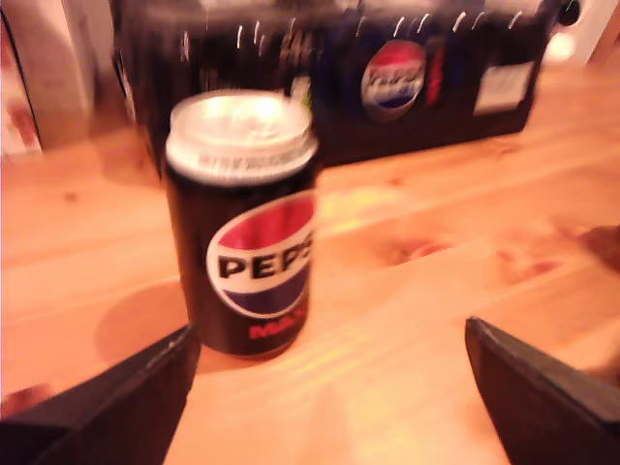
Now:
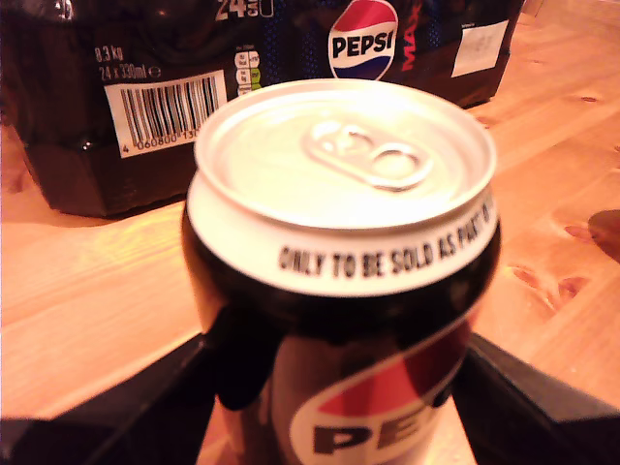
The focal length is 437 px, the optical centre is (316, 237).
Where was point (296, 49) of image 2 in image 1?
[339, 78]
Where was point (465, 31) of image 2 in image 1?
[489, 70]
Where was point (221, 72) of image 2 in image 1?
[282, 91]
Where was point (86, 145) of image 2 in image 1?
hidden
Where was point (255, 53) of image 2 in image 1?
[308, 78]
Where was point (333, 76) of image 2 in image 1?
[369, 99]
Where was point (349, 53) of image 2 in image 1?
[383, 82]
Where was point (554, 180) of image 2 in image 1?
[560, 194]
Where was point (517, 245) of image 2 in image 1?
[506, 235]
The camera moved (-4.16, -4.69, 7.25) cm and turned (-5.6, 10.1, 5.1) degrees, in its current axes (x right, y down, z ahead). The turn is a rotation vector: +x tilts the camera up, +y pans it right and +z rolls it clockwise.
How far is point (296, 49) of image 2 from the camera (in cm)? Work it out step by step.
Same point in image 1: (339, 78)
Lens distortion: small
Without the rotation = (339, 78) rotated by (5.6, -10.1, -5.1) degrees = (244, 28)
Parallax in x = 244 - 296 = -52 px
Pixels from centre = 244 - 316 = -72 px
Depth = (focal length × move right - pixels from centre × move ahead) / parallax = (437 × (-4.16) - (-72) × 7.25) / (-52) = (-1817.92 - (-522)) / (-52) = -1295.92 / (-52) = 24.9 cm
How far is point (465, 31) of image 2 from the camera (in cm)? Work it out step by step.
Same point in image 1: (489, 70)
Lens distortion: small
Without the rotation = (489, 70) rotated by (5.6, -10.1, -5.1) degrees = (393, 17)
Parallax in x = 393 - 465 = -72 px
Pixels from centre = 393 - 316 = 77 px
Depth = (focal length × move right - pixels from centre × move ahead) / parallax = (437 × (-4.16) - 77 × 7.25) / (-72) = (-1817.92 - 558.25) / (-72) = -2376.17 / (-72) = 33.0 cm
